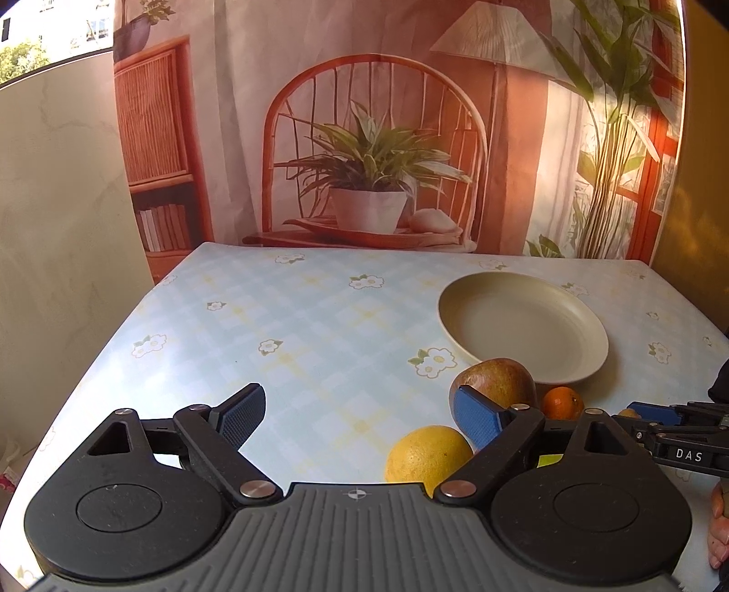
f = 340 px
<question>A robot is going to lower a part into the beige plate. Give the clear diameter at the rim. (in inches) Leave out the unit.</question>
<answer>7.2</answer>
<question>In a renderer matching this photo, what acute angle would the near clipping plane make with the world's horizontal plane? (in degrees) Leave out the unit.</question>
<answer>58</answer>
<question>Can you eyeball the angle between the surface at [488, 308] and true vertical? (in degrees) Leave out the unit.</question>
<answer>86</answer>
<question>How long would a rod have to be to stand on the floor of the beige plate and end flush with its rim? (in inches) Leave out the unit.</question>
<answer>0.9</answer>
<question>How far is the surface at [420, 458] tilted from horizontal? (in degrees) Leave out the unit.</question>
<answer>10</answer>
